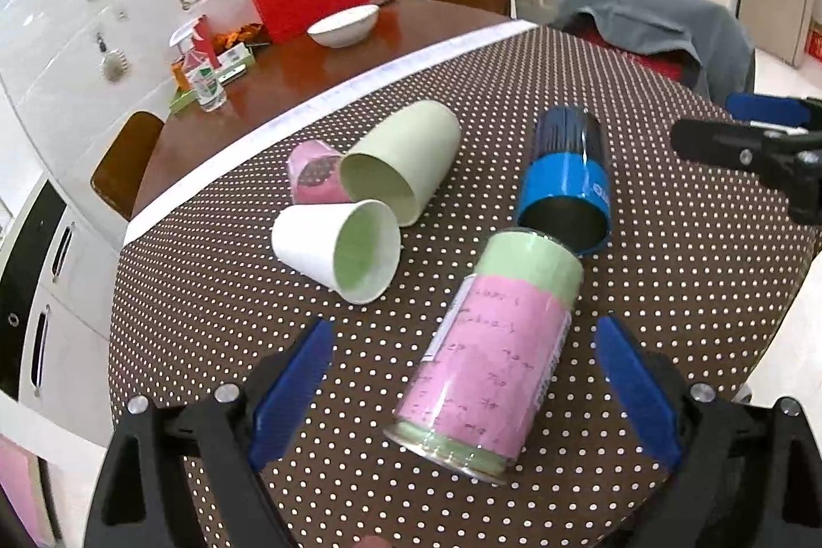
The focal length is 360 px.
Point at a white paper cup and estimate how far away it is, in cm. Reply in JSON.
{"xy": [323, 243], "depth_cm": 22.0}
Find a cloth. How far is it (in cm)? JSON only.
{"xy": [646, 17], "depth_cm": 59.1}
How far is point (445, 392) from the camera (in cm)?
14.9
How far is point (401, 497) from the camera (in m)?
0.17
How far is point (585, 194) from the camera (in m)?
0.22
